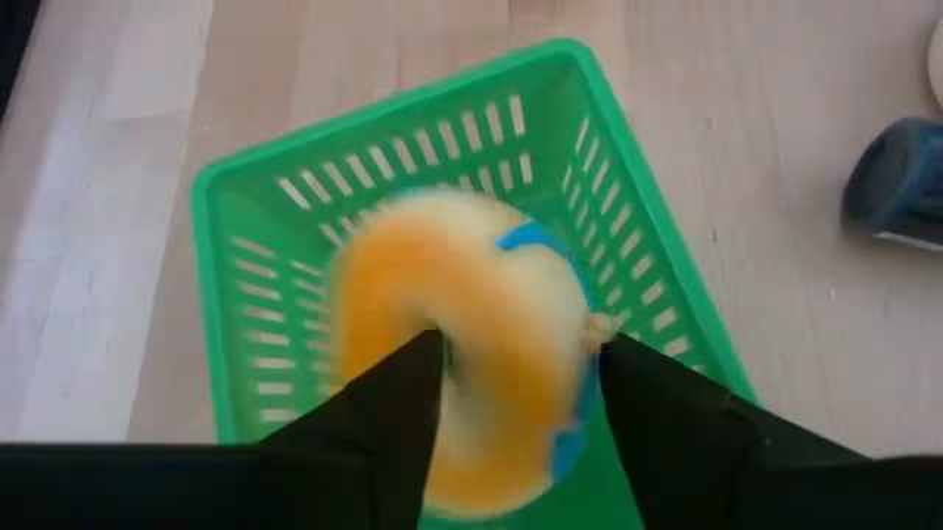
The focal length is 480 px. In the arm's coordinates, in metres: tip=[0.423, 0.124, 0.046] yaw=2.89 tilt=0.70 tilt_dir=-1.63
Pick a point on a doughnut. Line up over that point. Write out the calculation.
Doughnut: at (450, 265)
Where the gripper would land: (519, 352)
Gap right in the picture ≈ -0.012 m
Gap up in the picture ≈ 0.016 m
Picture right, in the arm's axes = (cos(yaw), sin(yaw)) = (cos(2.89), sin(2.89)) = (-0.969, 0.249)
Picture up, in the arm's axes = (-sin(yaw), cos(yaw)) = (-0.249, -0.969)
Move = gap right × picture right + gap up × picture up = -0.012 × (-0.969, 0.249) + 0.016 × (-0.249, -0.969) = (0.008, -0.018) m
Goal = tip + move = (0.423, 0.124) + (0.008, -0.018) = (0.431, 0.106) m
Distance to move = √(0.008² + (-0.018)²) = 0.01970 m
Already lined up (within 0.02 m)? 0.01970 < 0.02, so yes
